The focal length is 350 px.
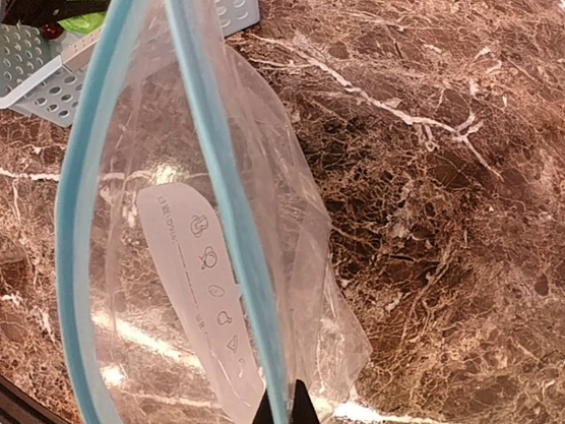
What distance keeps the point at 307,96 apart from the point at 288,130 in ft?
0.10

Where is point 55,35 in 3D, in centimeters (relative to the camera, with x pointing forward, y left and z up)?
(26.2, 22.3, 17.5)

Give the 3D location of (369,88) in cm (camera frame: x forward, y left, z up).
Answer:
(24.7, -6.5, 9.3)

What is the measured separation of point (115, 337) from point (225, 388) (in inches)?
3.63

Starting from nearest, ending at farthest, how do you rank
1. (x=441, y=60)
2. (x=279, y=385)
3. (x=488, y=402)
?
(x=279, y=385), (x=488, y=402), (x=441, y=60)

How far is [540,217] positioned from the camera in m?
0.23

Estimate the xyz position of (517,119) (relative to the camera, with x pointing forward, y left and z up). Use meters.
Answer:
(0.238, -0.196, 0.078)

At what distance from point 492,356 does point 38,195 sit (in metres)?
0.39

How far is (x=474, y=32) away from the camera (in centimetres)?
25.0

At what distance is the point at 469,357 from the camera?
21.7 cm

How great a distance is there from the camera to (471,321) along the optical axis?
22.0cm

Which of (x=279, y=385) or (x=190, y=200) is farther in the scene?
(x=190, y=200)

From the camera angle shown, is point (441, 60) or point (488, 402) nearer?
point (488, 402)

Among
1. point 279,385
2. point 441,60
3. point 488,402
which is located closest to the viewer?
point 279,385

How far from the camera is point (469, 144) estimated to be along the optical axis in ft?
0.78

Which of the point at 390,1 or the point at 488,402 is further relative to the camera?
the point at 390,1

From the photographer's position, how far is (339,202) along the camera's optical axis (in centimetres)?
23.7

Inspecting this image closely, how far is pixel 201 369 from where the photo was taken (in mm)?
225

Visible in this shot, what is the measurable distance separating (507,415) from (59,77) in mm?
415

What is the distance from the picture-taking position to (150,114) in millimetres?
257

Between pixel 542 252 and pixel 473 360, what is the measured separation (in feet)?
0.33

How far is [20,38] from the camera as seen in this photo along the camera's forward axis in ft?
0.72
